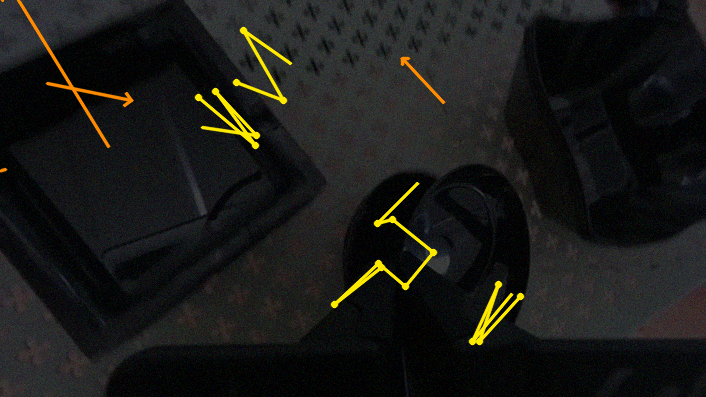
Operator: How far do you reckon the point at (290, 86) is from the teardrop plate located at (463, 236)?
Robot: 86 mm
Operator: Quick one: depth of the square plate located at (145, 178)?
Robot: 117 mm
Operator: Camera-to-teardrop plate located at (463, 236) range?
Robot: 124 mm
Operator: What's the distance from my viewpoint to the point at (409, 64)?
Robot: 156 mm
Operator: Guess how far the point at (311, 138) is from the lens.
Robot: 137 mm
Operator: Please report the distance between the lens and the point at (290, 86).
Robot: 138 mm
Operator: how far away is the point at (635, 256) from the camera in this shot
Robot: 167 mm
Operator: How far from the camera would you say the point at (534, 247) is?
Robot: 153 mm
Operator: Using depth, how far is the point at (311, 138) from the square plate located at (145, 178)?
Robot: 58 mm
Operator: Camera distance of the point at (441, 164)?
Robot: 150 mm
